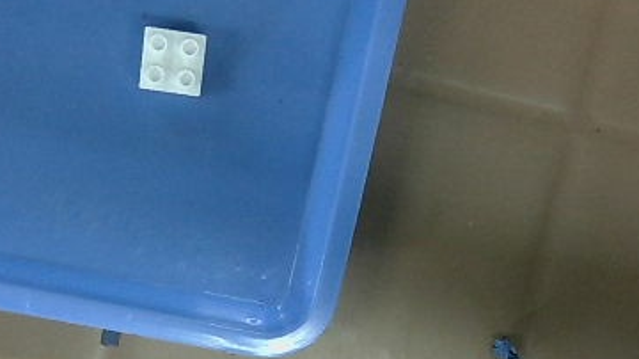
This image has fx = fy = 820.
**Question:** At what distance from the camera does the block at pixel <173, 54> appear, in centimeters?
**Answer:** approximately 42.6 centimeters

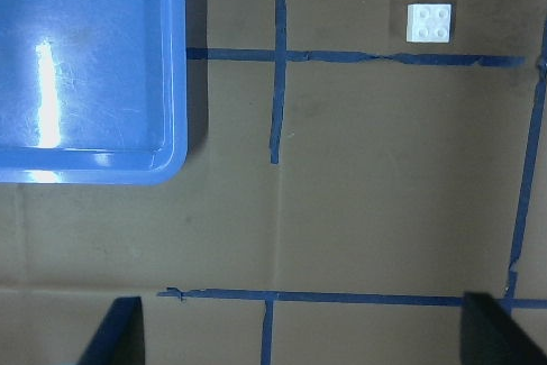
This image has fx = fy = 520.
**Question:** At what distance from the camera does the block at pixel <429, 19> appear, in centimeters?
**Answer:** approximately 44.1 centimeters

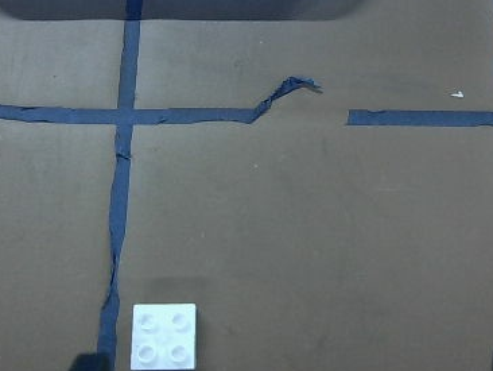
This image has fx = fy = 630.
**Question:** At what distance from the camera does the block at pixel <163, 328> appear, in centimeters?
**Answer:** approximately 31.7 centimeters

